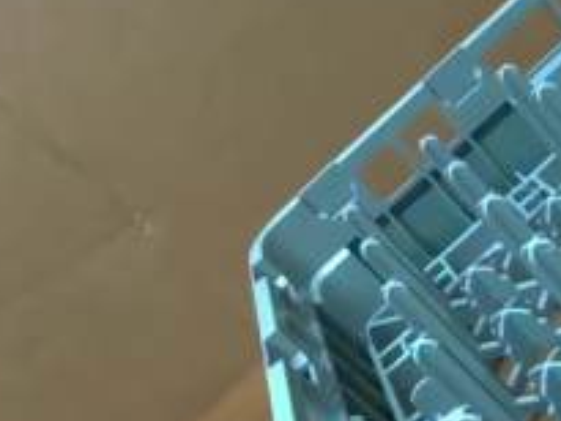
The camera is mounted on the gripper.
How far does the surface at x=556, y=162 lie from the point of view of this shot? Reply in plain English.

The surface at x=556, y=162 sits 49.3 centimetres from the camera.

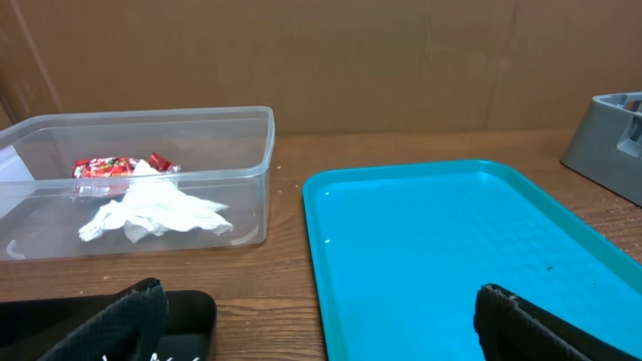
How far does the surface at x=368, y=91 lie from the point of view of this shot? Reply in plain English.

The surface at x=368, y=91 sits 58.8 centimetres from the camera.

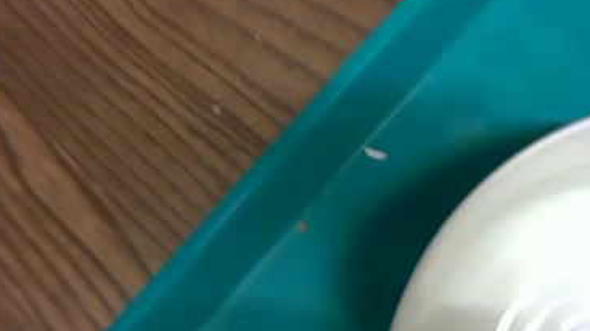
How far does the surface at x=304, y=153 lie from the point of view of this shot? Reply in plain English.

The surface at x=304, y=153 sits 13.9 centimetres from the camera.

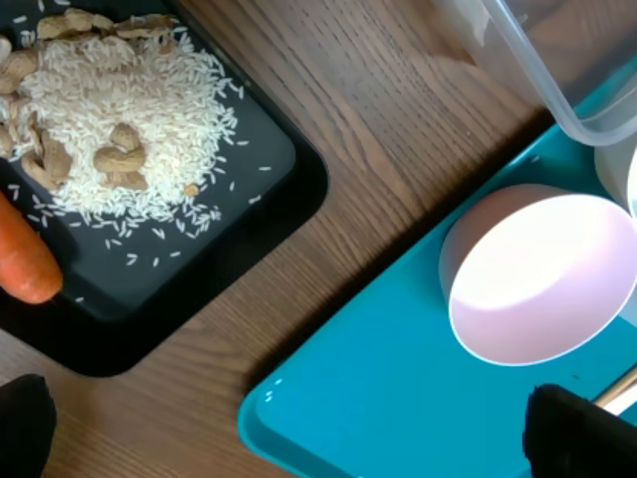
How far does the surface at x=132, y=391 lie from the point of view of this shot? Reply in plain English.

The surface at x=132, y=391 sits 34.6 centimetres from the camera.

